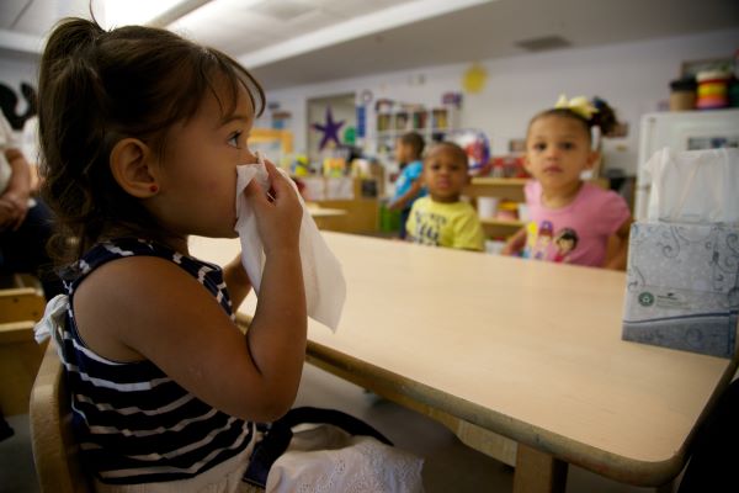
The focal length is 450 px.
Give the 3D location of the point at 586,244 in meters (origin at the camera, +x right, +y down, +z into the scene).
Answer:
(0.73, -0.01, 1.53)

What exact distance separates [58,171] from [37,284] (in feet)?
5.71

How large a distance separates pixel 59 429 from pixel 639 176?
14.5ft

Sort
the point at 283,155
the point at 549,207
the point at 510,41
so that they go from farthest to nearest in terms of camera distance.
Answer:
the point at 510,41
the point at 283,155
the point at 549,207

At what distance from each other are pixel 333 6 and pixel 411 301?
466cm

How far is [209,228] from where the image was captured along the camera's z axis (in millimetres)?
527

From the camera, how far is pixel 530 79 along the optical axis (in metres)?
5.92

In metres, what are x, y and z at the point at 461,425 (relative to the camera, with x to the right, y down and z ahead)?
(0.10, 0.20, 0.50)

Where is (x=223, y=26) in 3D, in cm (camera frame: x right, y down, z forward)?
(-170, -256, 529)

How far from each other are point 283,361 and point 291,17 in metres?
5.43

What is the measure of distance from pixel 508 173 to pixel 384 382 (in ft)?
14.6

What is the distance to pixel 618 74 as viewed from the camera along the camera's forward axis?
5.32m

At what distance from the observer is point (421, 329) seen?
2.13 feet

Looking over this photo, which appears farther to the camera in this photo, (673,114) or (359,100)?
(359,100)

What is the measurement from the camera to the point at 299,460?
564 millimetres

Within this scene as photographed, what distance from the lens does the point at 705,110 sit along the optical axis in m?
3.45

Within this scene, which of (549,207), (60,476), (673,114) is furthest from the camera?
(673,114)

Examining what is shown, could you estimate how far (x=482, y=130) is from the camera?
6332 mm

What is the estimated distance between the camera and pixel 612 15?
14.4 ft

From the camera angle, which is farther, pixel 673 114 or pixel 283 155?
pixel 283 155

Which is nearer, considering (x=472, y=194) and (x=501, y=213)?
(x=472, y=194)

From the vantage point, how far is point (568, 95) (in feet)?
18.6

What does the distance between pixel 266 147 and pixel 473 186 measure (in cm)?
588
